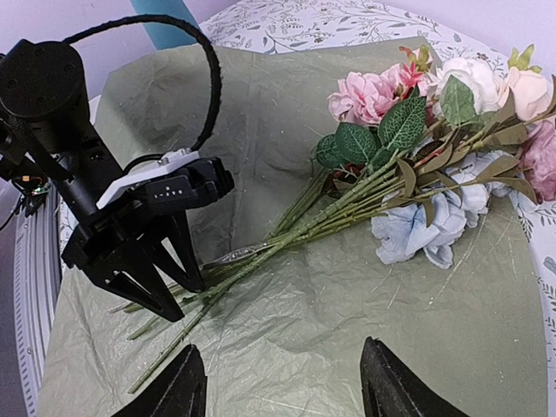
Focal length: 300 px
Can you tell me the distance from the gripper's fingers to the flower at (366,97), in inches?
8.9 inches from the fingertips.
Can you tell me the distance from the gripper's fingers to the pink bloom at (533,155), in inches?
8.2 inches from the fingertips.
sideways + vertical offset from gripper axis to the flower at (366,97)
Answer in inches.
Move 3.0 inches to the right and 2.8 inches up.
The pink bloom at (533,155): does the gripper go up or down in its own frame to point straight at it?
The gripper should go up.
